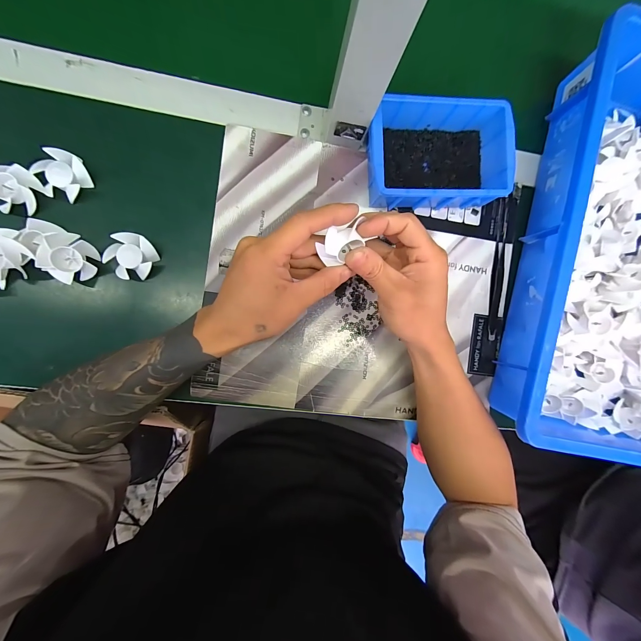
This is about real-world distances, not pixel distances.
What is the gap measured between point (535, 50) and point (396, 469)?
602mm

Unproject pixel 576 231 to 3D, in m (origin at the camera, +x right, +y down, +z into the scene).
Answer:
(0.242, -0.085, 0.277)

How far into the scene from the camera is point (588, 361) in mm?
342

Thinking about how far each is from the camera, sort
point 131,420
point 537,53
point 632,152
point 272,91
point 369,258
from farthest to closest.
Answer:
point 272,91
point 537,53
point 632,152
point 131,420
point 369,258

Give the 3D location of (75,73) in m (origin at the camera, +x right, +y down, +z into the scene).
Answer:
(-0.248, -0.250, 0.296)

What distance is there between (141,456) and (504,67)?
0.870m

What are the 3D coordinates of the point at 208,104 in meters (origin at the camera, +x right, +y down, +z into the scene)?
(-0.119, -0.228, 0.309)

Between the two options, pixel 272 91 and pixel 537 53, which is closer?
pixel 537 53

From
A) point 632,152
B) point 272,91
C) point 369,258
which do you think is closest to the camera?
point 369,258

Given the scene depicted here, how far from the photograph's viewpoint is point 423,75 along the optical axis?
0.407m

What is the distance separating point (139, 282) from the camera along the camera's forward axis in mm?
302

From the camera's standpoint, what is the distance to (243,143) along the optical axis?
313 millimetres

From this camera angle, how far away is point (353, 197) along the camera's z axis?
33.1 cm

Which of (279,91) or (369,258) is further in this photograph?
(279,91)

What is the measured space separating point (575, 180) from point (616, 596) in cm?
60.6

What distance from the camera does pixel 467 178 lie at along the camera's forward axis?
33.2cm

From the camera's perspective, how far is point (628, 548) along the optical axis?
0.451 metres

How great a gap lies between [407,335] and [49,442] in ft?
1.006

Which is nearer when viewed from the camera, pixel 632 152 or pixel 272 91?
pixel 632 152

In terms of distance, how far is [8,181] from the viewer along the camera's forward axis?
27.5cm

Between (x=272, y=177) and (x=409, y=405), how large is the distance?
11.88 inches

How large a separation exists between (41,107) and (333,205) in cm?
33.5

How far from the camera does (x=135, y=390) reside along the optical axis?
0.800 ft
